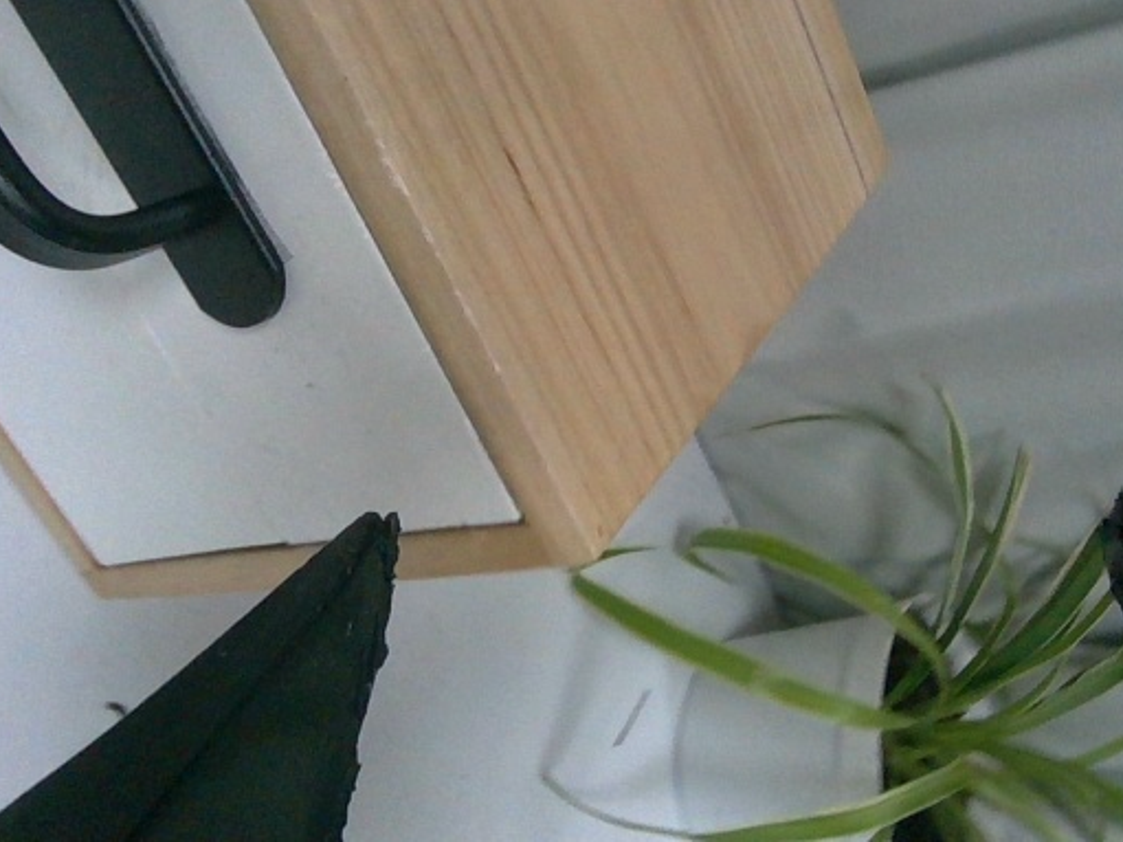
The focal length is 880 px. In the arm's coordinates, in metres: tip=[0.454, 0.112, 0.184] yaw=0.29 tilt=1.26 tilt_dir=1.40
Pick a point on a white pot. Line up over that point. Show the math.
White pot: pixel (691, 735)
Where the gripper would land: (412, 573)
Error right in the image: about 0.364 m
Error up in the image: about 0.003 m
Image right, in the arm's axes = (cos(yaw), sin(yaw)) = (cos(0.29), sin(0.29)) = (0.958, 0.286)
Image up, in the arm's axes = (-sin(yaw), cos(yaw)) = (-0.286, 0.958)
Move = error right * image right + error up * image up = 0.364 * (0.958, 0.286) + 0.003 * (-0.286, 0.958) = (0.348, 0.107) m
New position = tip + move = (0.454, 0.112) + (0.348, 0.107) = (0.802, 0.219) m
Distance to move = sqrt(0.348^2 + 0.107^2) = 0.364 m
Lined up before moving (within 0.02 m)? 0.364 >= 0.02, so no
